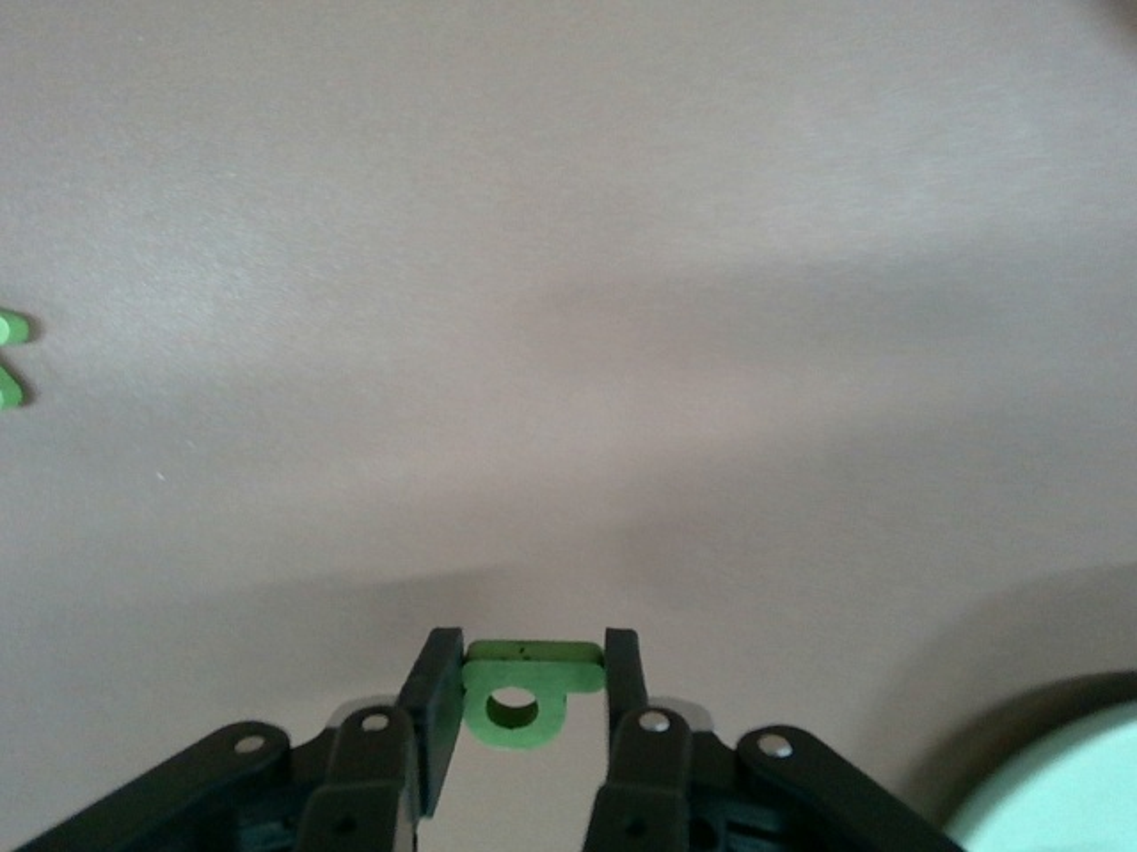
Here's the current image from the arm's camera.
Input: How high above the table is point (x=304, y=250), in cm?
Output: Measured up from the table, point (x=304, y=250) is at 0.0 cm.
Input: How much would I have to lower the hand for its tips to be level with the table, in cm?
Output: The fingertips are 6.8 cm off the table.
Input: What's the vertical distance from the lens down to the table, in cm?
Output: The camera is 21.7 cm above the table.
